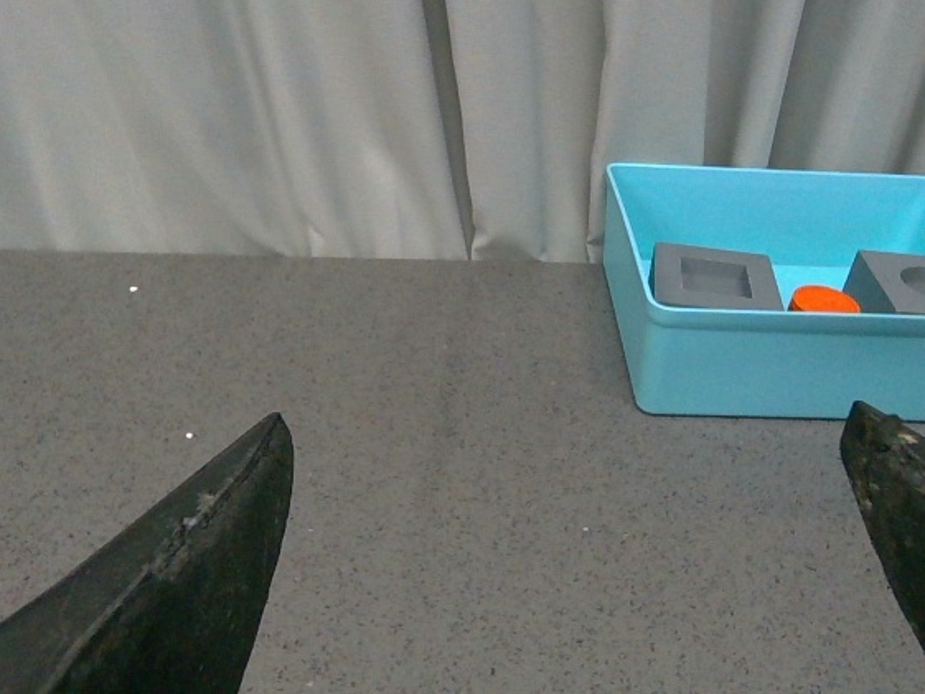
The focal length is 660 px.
Q1. Question for the scene: gripper goes 10 cm ahead in its facing direction — is the box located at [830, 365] still beyond it? (Y/N)
A1. Y

Q2. which way to nudge the arm for the box, left or right
A2. right

